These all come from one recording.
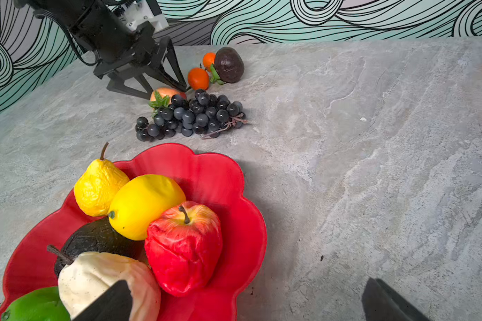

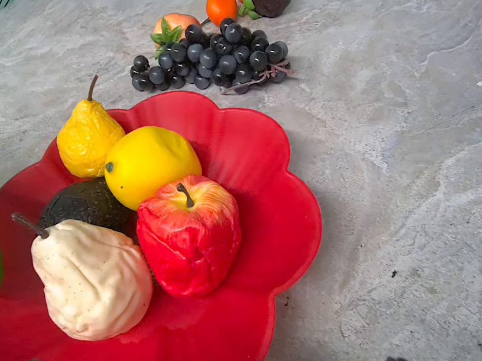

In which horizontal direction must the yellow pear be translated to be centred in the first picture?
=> right
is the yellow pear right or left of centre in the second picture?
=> left
